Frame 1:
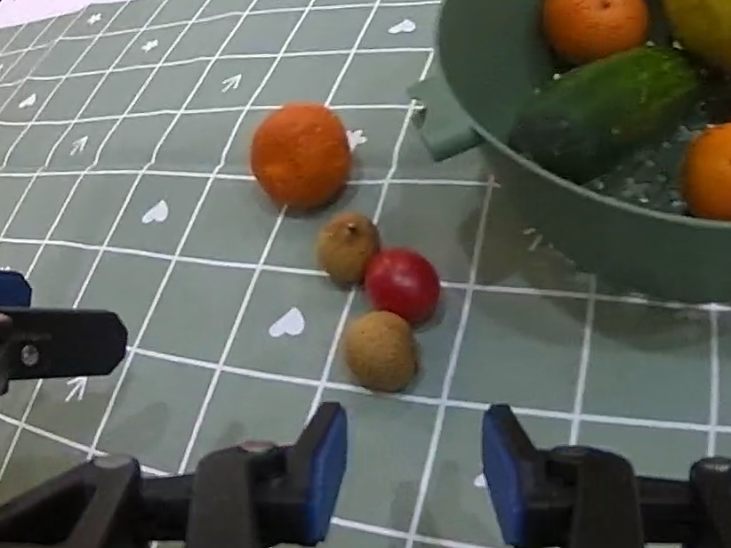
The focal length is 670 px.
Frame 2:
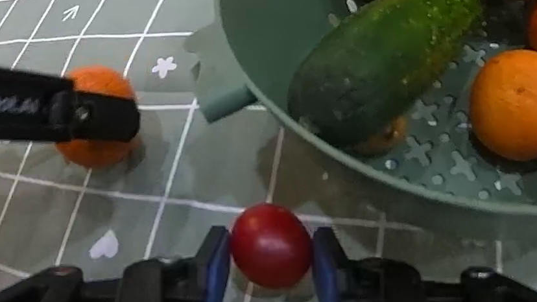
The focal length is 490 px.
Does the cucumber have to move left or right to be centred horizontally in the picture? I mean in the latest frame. left
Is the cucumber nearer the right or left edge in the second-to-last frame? right
